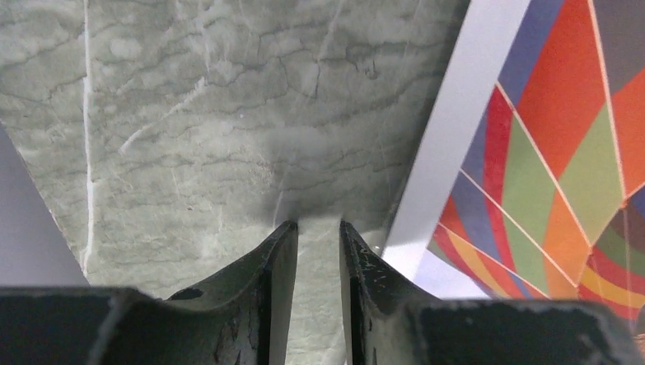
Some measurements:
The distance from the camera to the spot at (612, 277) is 6in.
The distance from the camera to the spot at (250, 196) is 6in.
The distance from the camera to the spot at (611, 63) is 4in.
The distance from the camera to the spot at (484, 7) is 4in.
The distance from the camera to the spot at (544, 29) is 4in.
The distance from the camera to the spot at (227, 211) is 6in.
